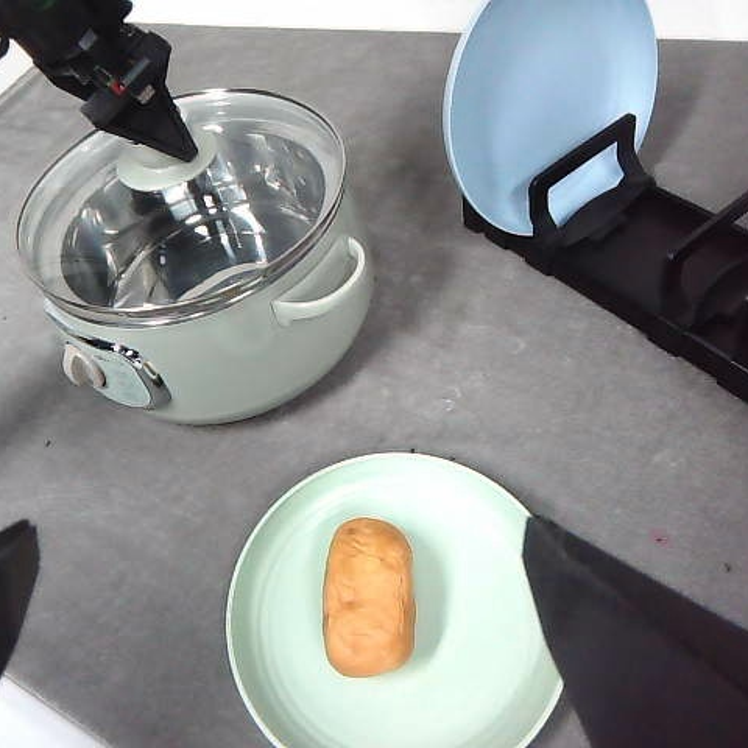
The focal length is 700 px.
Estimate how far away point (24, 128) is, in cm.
92.1
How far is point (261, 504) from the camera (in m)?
0.502
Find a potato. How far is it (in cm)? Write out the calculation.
Pixel: (370, 592)
Edges: (369, 518), (369, 677)
Size in the image = 677 − 518 = 159 px
True size ≈ 8.8 cm
Depth = focal length × true size / size in the image = 700 × 8.8 / 159 = 38.7 cm
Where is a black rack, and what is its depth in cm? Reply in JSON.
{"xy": [642, 251], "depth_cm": 54.2}
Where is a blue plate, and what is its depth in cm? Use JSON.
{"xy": [549, 94], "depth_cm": 54.6}
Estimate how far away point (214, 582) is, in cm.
47.4
